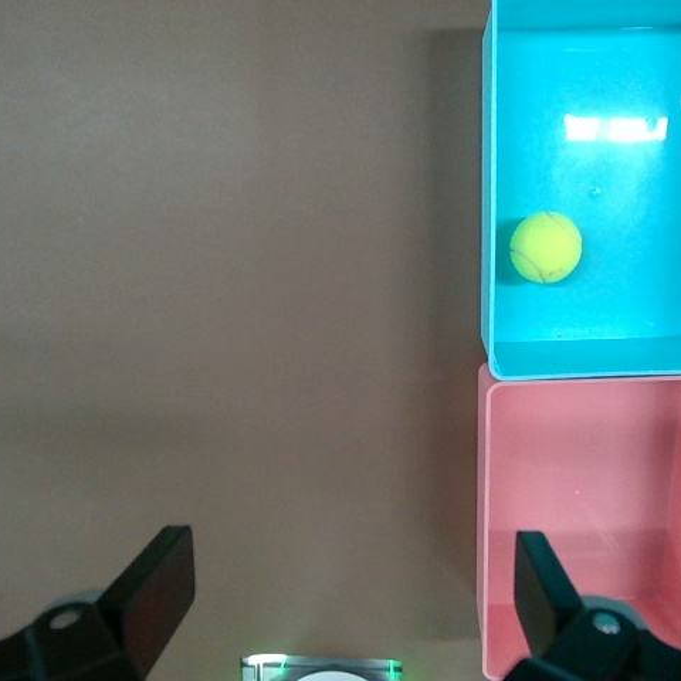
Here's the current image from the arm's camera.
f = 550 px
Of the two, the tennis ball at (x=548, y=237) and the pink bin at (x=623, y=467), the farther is the pink bin.
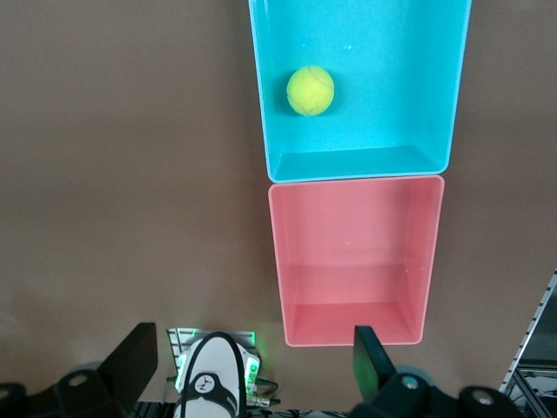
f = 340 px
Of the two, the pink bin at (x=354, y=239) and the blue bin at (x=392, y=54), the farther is the pink bin.
